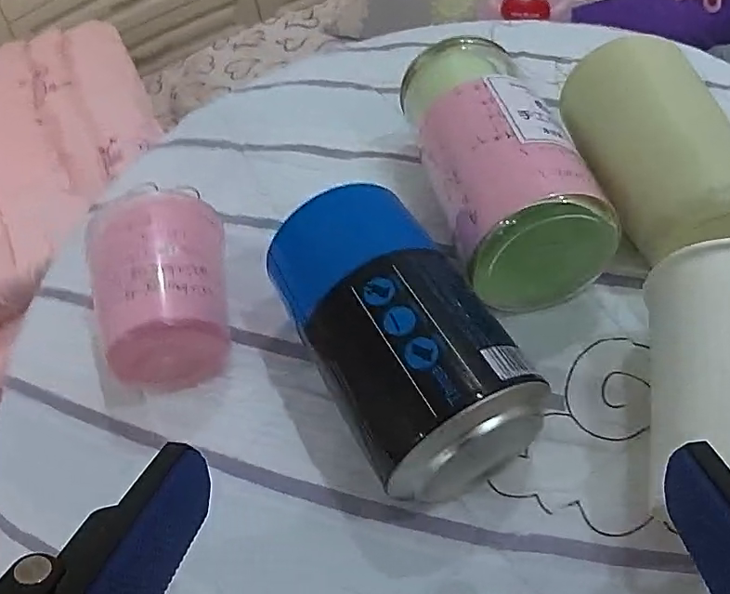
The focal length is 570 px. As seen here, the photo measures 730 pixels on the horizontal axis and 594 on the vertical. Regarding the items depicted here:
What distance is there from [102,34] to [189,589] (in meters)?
1.33

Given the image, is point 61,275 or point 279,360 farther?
point 61,275

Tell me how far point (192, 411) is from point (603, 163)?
0.21 m

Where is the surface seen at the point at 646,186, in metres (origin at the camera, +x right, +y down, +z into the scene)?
(0.117, -0.046, 0.215)

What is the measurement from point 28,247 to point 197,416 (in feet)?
1.77

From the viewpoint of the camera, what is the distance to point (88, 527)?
83 millimetres

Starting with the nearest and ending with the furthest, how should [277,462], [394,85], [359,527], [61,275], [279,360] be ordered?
[359,527] → [277,462] → [279,360] → [61,275] → [394,85]

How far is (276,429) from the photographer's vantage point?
22.8 centimetres

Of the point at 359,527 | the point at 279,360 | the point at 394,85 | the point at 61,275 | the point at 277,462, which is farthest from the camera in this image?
the point at 394,85

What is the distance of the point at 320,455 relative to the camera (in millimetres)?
218

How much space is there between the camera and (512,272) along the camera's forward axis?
22.1 cm

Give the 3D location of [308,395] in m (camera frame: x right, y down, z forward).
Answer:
(-0.024, 0.041, 0.236)

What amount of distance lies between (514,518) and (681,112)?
0.609ft

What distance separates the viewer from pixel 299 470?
216mm

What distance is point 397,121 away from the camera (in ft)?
1.11

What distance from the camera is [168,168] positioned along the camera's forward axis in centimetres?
34.7

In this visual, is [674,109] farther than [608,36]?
No

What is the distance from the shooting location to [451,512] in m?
0.20

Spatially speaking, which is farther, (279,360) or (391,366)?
(279,360)

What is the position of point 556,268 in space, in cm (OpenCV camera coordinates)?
(7.7, -1.2, 22.3)

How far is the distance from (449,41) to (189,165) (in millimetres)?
177

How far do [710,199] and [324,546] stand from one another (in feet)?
0.66

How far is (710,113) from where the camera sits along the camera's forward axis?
0.22m
